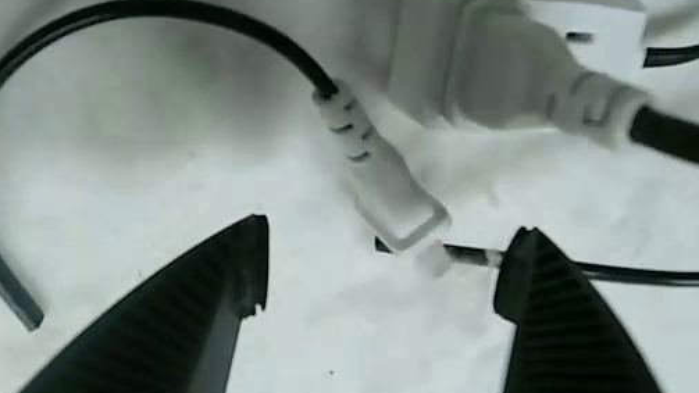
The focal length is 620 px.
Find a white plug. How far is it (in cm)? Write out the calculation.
Location: (405, 214)
Endpoints: (314, 100), (430, 245)
Apparent size = √((430 - 314)² + (245 - 100)²) = 186 px
Physical size ≈ 4.5 cm
Depth = focal length × physical size / apparent size = 620 × 4.5 / 186 = 15.0 cm
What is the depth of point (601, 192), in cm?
17.8
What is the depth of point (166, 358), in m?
0.09
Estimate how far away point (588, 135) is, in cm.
9.9
